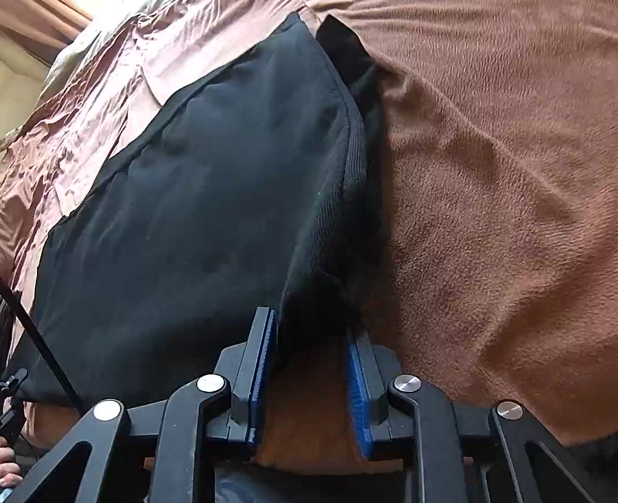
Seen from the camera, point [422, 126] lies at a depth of 18.8 centimeters.
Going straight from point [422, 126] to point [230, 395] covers 17.4 centimeters.
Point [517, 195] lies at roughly 14.4 centimeters from the camera.
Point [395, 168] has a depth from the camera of 18.7 centimeters.
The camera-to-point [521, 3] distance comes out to 18.0 centimeters.
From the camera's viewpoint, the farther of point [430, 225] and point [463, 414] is point [430, 225].
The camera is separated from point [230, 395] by 7.8 centimeters.
